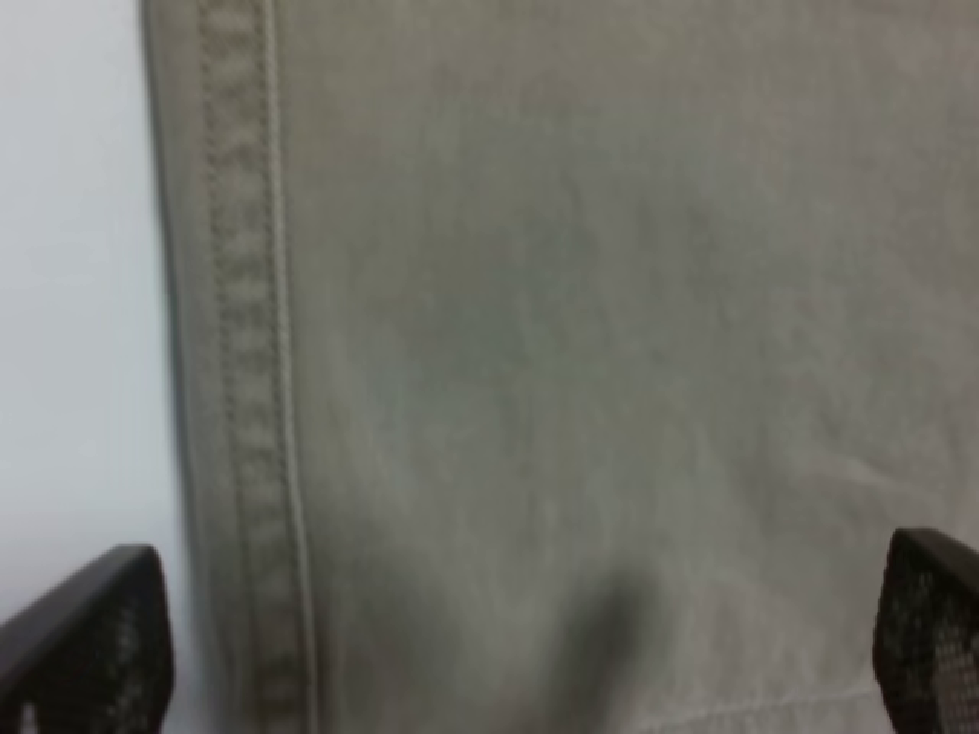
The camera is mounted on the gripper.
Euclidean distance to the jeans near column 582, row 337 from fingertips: 45 mm.
